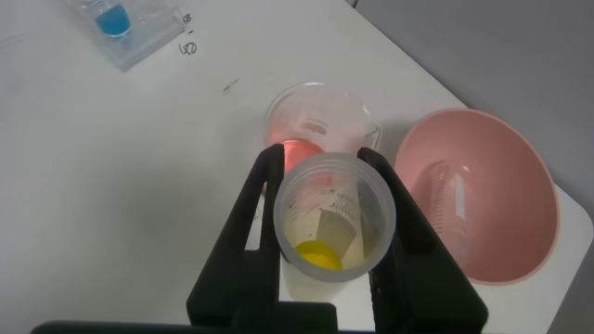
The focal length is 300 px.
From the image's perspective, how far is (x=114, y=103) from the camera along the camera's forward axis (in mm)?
294

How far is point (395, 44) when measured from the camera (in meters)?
0.371

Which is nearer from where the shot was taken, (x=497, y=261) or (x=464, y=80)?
(x=497, y=261)

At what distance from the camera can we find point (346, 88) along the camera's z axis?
0.343 m

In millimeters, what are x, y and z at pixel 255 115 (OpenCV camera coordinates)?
(-41, -57, 314)

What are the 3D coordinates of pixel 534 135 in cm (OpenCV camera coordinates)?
(26.6, -3.8, 33.2)

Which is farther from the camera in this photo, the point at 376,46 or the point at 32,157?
the point at 376,46

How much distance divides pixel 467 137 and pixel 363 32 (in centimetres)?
18.0

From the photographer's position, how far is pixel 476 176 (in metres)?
0.304

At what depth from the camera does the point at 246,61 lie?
332 millimetres

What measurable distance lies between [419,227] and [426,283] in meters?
0.017

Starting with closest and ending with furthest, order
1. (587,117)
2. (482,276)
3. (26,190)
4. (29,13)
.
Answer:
(482,276)
(26,190)
(587,117)
(29,13)

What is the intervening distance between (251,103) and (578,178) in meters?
0.369

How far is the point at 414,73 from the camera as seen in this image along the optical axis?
1.196 ft

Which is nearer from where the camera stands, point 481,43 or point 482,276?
point 482,276

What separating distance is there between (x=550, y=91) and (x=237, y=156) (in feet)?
1.019

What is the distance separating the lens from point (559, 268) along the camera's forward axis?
0.321 m

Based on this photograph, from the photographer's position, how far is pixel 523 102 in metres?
0.314

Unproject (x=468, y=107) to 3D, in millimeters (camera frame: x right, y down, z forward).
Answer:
(210, -77, 363)

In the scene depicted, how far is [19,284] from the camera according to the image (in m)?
0.238

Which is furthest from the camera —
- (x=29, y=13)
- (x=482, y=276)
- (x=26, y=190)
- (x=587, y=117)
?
(x=29, y=13)

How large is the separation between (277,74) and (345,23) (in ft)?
0.385

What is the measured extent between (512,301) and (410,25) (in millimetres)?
313
